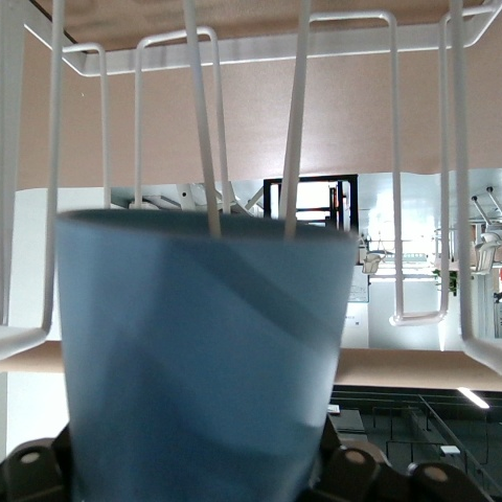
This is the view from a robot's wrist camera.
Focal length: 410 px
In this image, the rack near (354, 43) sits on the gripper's right.
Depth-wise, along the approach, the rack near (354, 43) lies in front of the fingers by 71 millimeters.
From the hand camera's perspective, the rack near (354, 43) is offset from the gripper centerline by 173 millimeters up.
